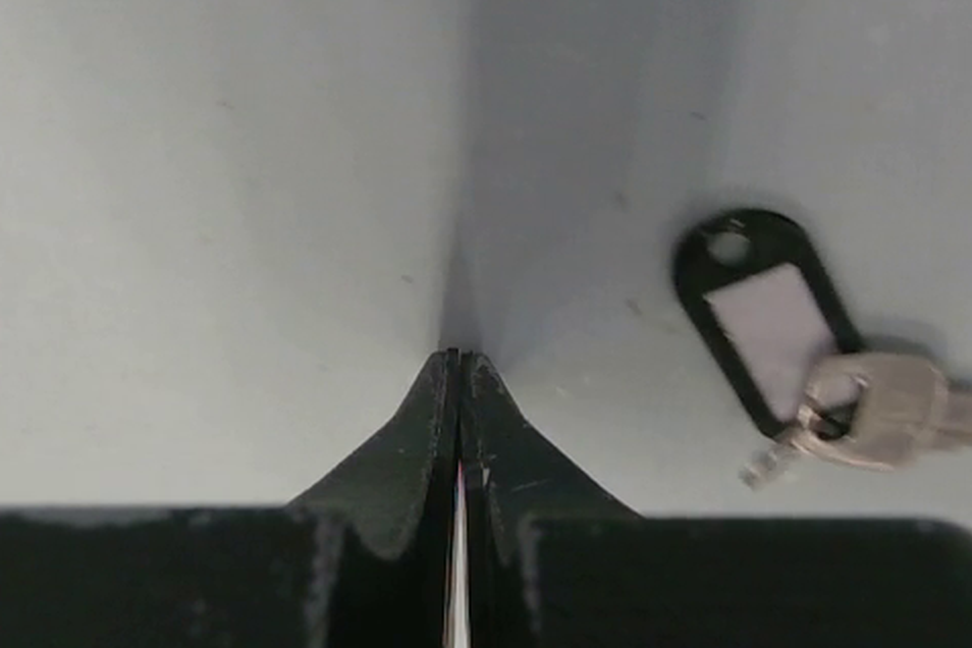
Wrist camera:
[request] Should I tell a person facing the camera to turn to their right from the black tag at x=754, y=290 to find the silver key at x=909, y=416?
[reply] no
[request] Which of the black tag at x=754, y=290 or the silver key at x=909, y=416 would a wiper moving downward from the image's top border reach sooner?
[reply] the black tag
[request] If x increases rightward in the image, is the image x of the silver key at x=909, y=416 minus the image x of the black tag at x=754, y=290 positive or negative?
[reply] positive
